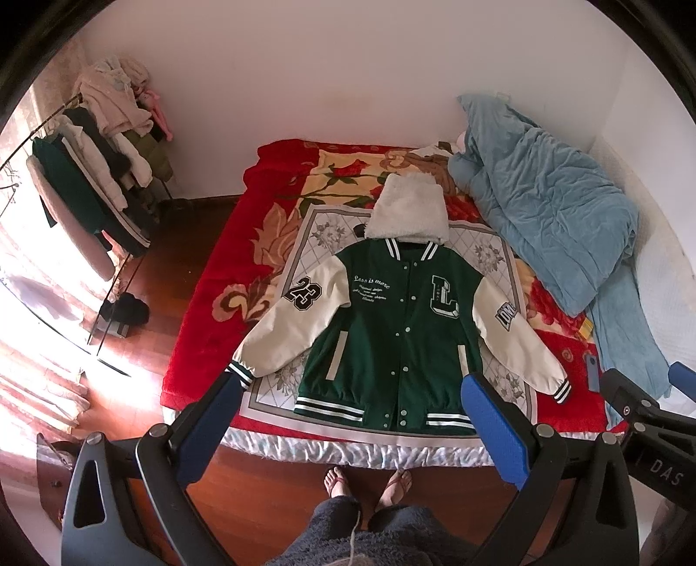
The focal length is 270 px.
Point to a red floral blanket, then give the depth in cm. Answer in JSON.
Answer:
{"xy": [209, 323], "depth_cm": 77.8}

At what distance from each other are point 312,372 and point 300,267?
1.235 ft

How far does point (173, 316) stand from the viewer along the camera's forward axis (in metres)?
1.287

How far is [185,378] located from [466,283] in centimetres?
94.4

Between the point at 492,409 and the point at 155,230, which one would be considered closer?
the point at 492,409

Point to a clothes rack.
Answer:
[95, 165]

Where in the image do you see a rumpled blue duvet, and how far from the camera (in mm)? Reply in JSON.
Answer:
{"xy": [556, 217], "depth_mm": 779}

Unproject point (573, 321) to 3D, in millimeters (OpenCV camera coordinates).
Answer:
(867, 103, 753)

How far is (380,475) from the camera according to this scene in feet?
2.981

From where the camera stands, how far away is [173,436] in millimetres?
65

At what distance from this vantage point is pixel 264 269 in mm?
898

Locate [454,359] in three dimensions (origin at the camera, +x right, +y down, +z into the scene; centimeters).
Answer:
(30.0, 18.1, 69.6)

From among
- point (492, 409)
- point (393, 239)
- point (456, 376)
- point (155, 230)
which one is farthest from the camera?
point (155, 230)

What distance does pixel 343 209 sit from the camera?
103.6 cm

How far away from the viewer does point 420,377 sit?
2.172ft

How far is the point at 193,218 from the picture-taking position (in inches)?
65.93

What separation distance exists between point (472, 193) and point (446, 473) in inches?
47.57

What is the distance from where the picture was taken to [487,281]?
0.832m

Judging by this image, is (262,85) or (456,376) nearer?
(456,376)

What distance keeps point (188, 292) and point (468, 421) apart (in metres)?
1.500

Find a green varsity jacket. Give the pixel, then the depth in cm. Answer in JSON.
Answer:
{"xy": [391, 331], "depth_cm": 76.1}
